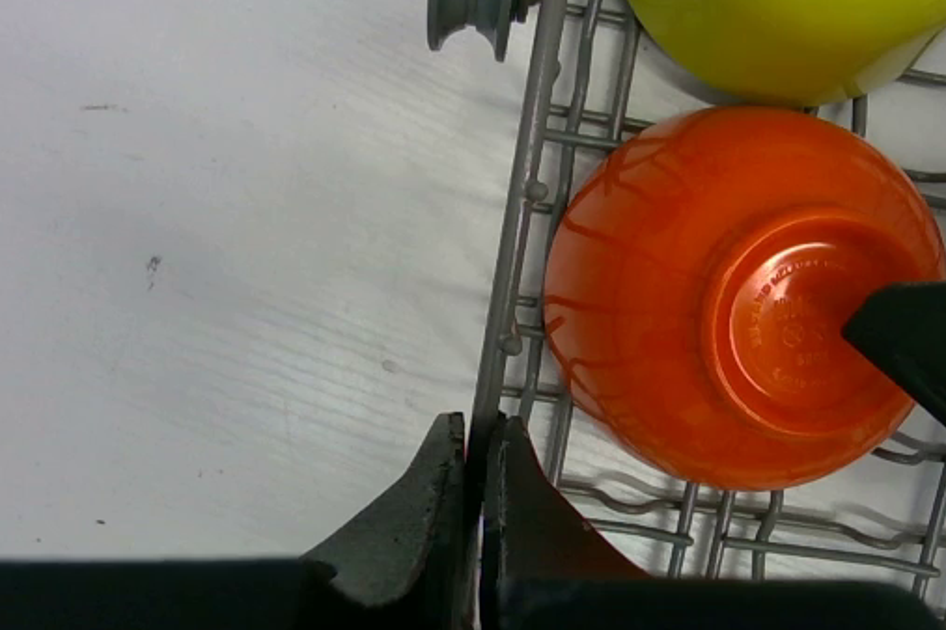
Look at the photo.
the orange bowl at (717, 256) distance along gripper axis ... 4cm
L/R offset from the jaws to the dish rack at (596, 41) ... right by 3cm
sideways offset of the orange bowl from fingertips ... right by 5cm
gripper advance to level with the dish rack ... 12cm
